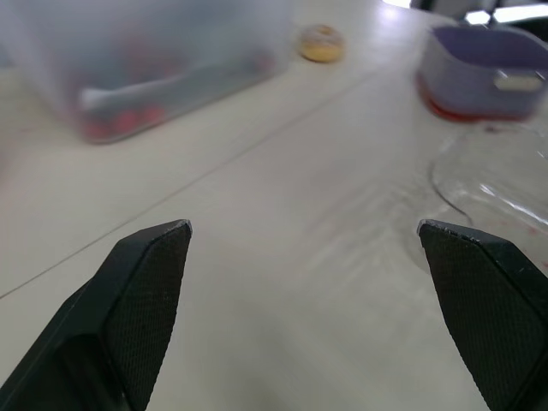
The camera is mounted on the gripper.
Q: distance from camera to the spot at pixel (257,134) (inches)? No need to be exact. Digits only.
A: 16
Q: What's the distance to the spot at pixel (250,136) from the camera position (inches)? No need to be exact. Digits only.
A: 16
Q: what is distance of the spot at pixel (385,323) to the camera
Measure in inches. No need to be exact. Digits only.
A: 9
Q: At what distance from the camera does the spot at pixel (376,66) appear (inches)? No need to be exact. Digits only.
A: 22
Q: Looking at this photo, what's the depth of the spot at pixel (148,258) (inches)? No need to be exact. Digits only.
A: 3
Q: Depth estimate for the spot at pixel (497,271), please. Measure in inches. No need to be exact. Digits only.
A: 3
